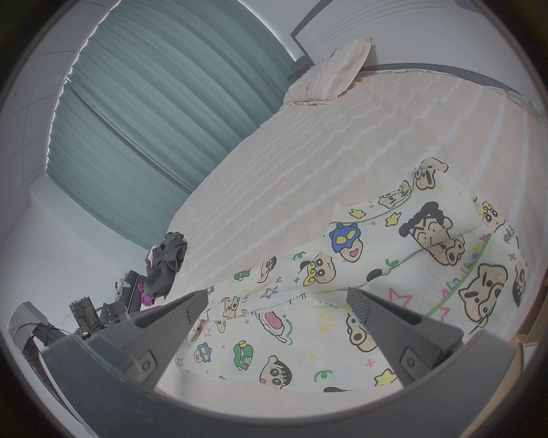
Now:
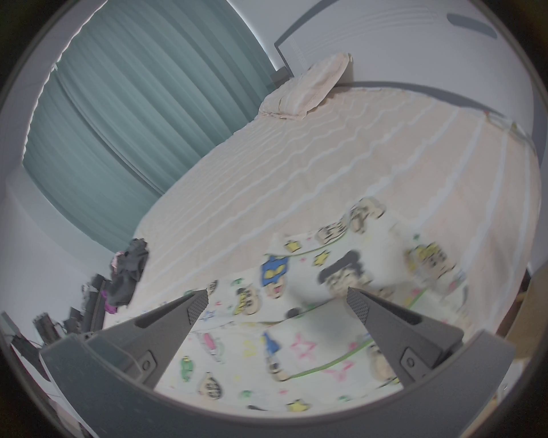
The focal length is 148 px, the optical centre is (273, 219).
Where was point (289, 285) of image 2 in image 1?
[366, 247]
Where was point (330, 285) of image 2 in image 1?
[416, 235]
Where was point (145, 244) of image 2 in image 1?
[182, 236]
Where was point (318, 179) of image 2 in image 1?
[368, 153]
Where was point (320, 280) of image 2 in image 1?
[403, 234]
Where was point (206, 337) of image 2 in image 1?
[269, 316]
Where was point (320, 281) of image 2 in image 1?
[403, 234]
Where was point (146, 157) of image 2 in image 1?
[174, 156]
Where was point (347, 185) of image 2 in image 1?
[399, 156]
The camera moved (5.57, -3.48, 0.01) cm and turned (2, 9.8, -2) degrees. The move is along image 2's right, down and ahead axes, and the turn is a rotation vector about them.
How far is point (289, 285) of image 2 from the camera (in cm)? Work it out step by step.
Match in image 1: (366, 247)
Lens distortion: too large to triangulate
Depth ≈ 15.2 cm
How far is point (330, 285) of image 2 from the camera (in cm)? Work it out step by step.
Match in image 1: (416, 235)
Lens distortion: too large to triangulate
Depth ≈ 12.1 cm
